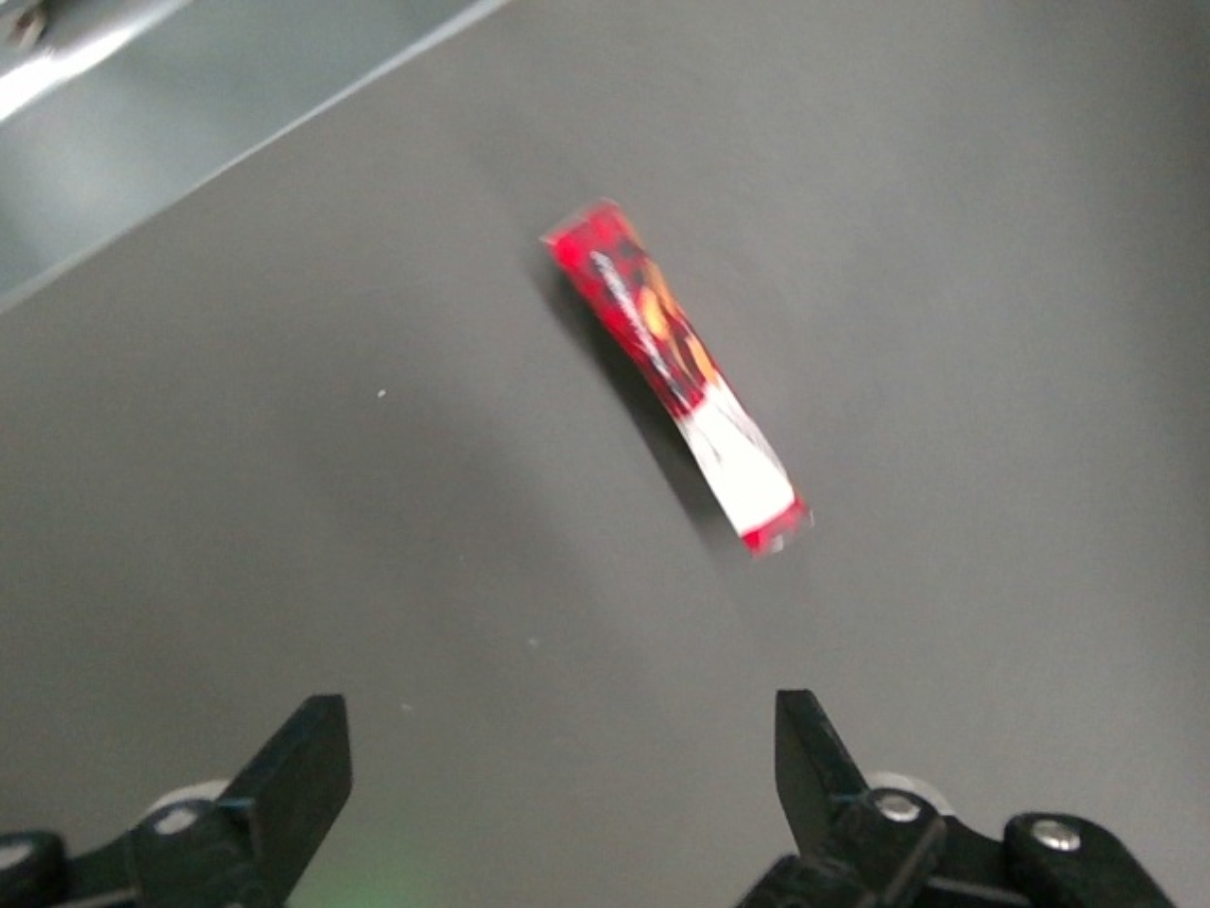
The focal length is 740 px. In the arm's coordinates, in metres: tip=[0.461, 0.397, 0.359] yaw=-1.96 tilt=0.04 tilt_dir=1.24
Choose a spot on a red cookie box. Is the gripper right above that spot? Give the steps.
Red cookie box: at (677, 373)
Where the gripper would land: (609, 452)
Gap right in the picture: about 0.041 m
Gap up in the picture: about 0.060 m
Picture right, in the arm's axes = (cos(yaw), sin(yaw)) = (cos(-1.96), sin(-1.96)) = (-0.379, -0.925)
Picture up, in the arm's axes = (-sin(yaw), cos(yaw)) = (0.925, -0.379)
Move = gap right * picture right + gap up * picture up = 0.041 * (-0.379, -0.925) + 0.060 * (0.925, -0.379) = (0.040, -0.061) m
Target = tip + move = (0.461, 0.397) + (0.040, -0.061) = (0.501, 0.336) m
Length of the move = sqrt(0.040^2 + (-0.061)^2) = 0.073 m
Lined up (within 0.02 m)? 0.073 >= 0.02, so no
